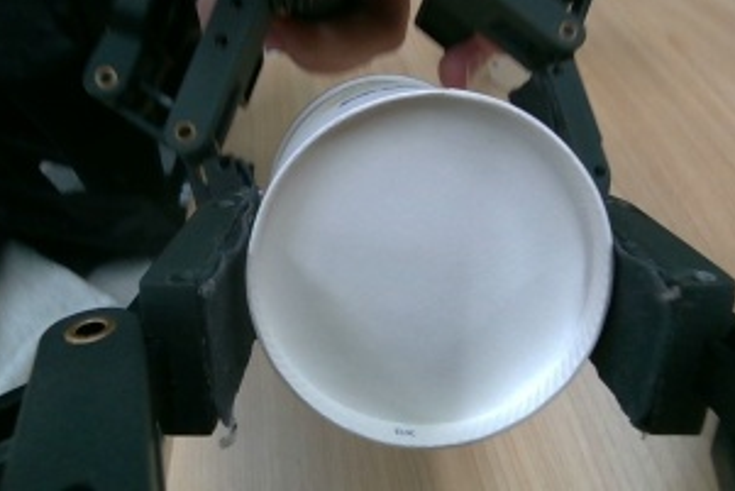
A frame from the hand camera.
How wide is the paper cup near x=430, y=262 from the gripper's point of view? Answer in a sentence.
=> The width across the paper cup near x=430, y=262 works out to 0.055 m.
